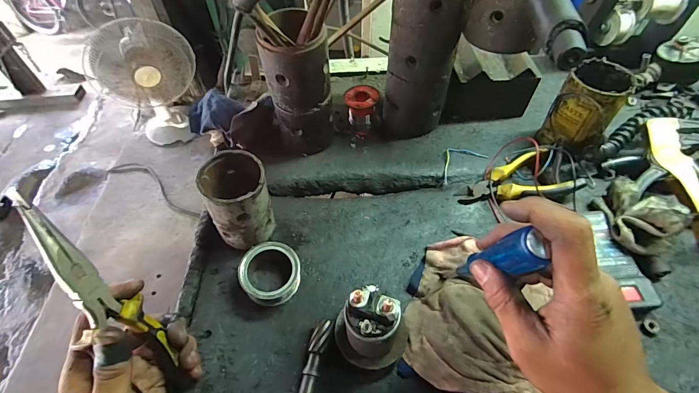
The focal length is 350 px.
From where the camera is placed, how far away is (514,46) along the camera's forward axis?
1.268ft

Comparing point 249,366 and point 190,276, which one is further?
point 190,276

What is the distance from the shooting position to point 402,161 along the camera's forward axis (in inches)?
19.90

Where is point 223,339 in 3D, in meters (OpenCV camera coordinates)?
(-0.132, 0.150, 0.365)

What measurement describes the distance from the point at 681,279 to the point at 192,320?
1.818ft

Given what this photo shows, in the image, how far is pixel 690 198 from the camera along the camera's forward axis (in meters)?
0.41

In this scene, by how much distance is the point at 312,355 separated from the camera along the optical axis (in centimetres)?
34.5

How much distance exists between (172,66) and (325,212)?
1.50 meters

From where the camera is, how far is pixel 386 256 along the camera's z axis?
16.80 inches

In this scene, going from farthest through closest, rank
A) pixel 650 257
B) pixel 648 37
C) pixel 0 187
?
1. pixel 0 187
2. pixel 648 37
3. pixel 650 257

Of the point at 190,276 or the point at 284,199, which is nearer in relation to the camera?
the point at 190,276

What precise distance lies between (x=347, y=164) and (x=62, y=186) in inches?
89.74

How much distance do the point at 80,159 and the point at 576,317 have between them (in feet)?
8.90

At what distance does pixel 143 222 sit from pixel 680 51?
179.3 centimetres

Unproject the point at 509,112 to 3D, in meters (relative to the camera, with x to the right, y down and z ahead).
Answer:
(0.256, -0.134, 0.556)

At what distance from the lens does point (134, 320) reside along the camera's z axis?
0.937 feet

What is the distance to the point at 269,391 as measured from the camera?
339mm

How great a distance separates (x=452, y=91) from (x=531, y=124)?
5.78 inches

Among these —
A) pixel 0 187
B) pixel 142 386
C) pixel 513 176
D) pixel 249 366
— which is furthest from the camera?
pixel 0 187

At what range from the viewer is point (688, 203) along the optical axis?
41.2 centimetres

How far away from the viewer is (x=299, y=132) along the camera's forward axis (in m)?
0.48

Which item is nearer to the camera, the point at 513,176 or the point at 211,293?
the point at 211,293

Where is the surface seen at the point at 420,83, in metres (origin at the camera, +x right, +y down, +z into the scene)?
(0.093, -0.149, 0.458)
